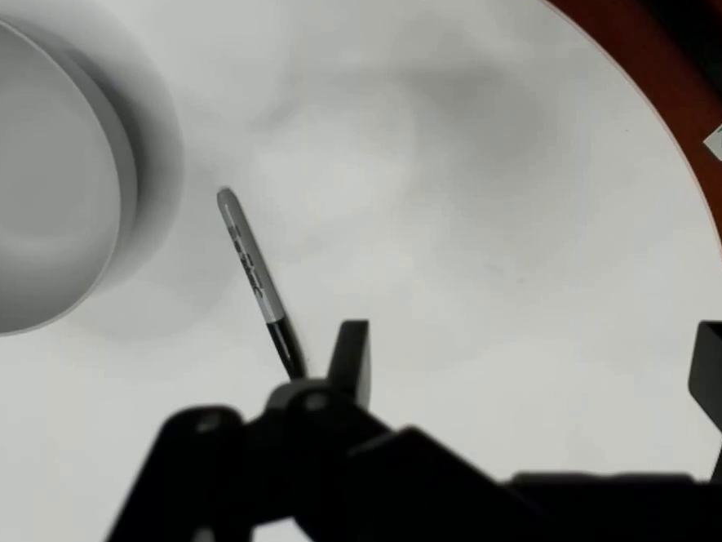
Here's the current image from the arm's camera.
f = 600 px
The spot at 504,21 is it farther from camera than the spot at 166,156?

no

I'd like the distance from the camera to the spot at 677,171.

33.6 cm

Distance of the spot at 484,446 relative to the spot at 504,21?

27.2 cm

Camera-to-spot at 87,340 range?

41.8 cm

